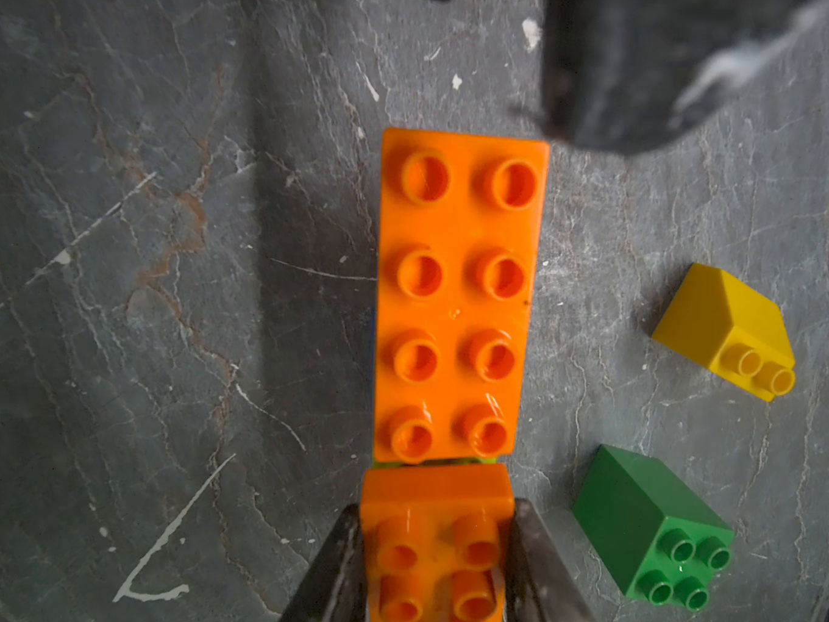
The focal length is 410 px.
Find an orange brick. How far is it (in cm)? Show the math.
Position in the image: (460, 184)
Edges: (445, 458), (466, 135)
Apparent size = √((466 − 445)² + (458 − 135)²) = 324 px
Actual size ≈ 5.8 cm
Depth = focal length × actual size ÷ apparent size = 410 × 5.8 ÷ 324 = 7.3 cm
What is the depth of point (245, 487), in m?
0.145
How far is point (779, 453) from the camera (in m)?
0.188
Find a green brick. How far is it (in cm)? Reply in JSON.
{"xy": [659, 537], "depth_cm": 13.5}
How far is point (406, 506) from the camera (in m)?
0.081
